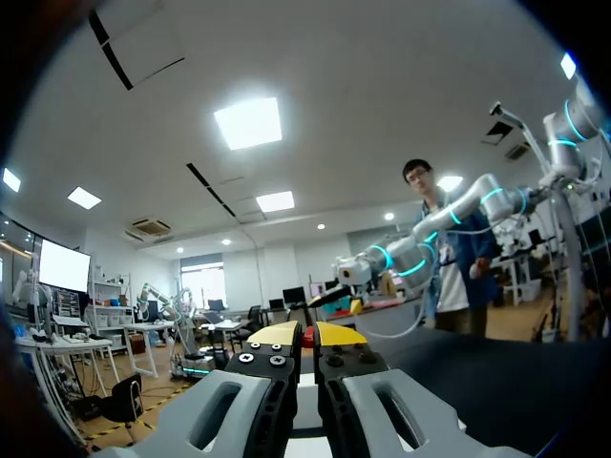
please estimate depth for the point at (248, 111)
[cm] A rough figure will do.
151
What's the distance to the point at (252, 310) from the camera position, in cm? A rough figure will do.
289
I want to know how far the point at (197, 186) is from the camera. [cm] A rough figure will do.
246
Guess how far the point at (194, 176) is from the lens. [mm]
2233
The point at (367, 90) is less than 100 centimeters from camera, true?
No.
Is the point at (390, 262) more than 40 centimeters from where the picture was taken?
Yes.
